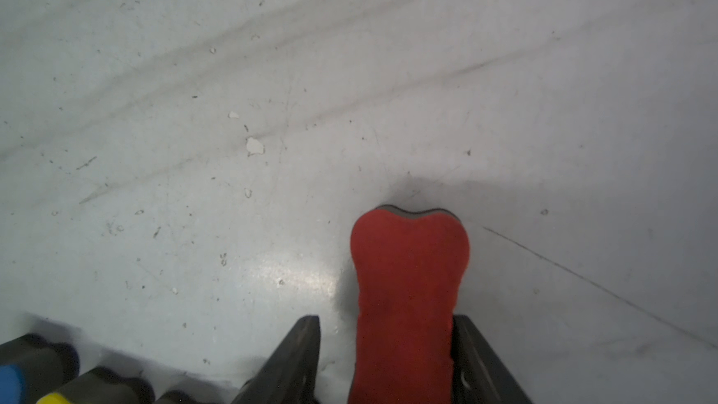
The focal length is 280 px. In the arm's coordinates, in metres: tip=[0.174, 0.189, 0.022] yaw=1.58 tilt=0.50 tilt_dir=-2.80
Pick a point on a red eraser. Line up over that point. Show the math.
Red eraser: at (407, 289)
Going straight down, the gripper lands at: (386, 331)
Gap right in the picture ≈ 0.008 m
Gap up in the picture ≈ 0.019 m
Picture right, in the arm's axes = (cos(yaw), sin(yaw)) = (cos(1.58), sin(1.58)) = (-0.009, 1.000)
Picture up, in the arm's axes = (-sin(yaw), cos(yaw)) = (-1.000, -0.009)
Move = gap right × picture right + gap up × picture up = 0.008 × (-0.009, 1.000) + 0.019 × (-1.000, -0.009) = (-0.019, 0.008) m
Target = tip + move = (0.174, 0.189) + (-0.019, 0.008) = (0.155, 0.197) m
Length of the move = √((-0.019)² + 0.008²) = 0.021 m
Already lined up (within 0.02 m)? 0.021 ≥ 0.02, so no
